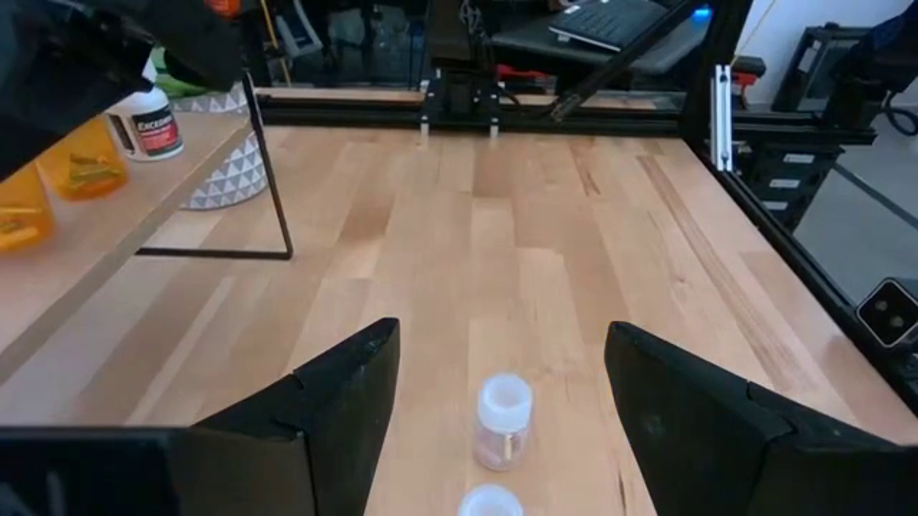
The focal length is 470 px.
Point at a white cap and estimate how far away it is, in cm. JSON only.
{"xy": [505, 396], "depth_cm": 27.9}
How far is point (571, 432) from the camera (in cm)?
33.0
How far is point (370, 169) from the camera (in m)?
0.63
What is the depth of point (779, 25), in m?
3.25
